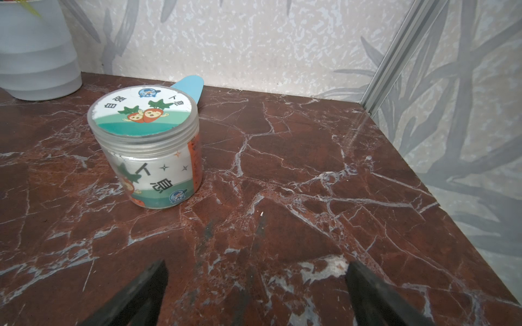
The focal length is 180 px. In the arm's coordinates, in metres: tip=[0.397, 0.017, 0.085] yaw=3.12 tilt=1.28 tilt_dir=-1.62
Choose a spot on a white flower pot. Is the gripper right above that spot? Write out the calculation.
White flower pot: at (37, 56)
Going straight down, the gripper lands at: (241, 305)
Offset right in the picture ≈ -0.291 m
Offset up in the picture ≈ 0.242 m
Picture right, in the arm's axes = (cos(yaw), sin(yaw)) = (cos(3.12), sin(3.12)) = (-1.000, 0.022)
Picture up, in the arm's axes = (-sin(yaw), cos(yaw)) = (-0.022, -1.000)
Move = offset right × picture right + offset up × picture up = -0.291 × (-1.000, 0.022) + 0.242 × (-0.022, -1.000) = (0.286, -0.248) m
Target = tip + move = (0.397, 0.017) + (0.286, -0.248) = (0.683, -0.231) m
Length of the move = √(0.286² + (-0.248)²) = 0.379 m
Lined up (within 0.02 m)? 0.379 ≥ 0.02, so no
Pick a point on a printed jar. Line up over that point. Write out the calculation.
Printed jar: at (147, 147)
Going straight down, the gripper lands at: (241, 305)
Offset right in the picture ≈ -0.080 m
Offset up in the picture ≈ 0.074 m
Picture right, in the arm's axes = (cos(yaw), sin(yaw)) = (cos(3.12), sin(3.12)) = (-1.000, 0.022)
Picture up, in the arm's axes = (-sin(yaw), cos(yaw)) = (-0.022, -1.000)
Move = offset right × picture right + offset up × picture up = -0.080 × (-1.000, 0.022) + 0.074 × (-0.022, -1.000) = (0.078, -0.076) m
Target = tip + move = (0.397, 0.017) + (0.078, -0.076) = (0.475, -0.059) m
Length of the move = √(0.078² + (-0.076)²) = 0.109 m
Already lined up (within 0.02 m)? 0.109 ≥ 0.02, so no
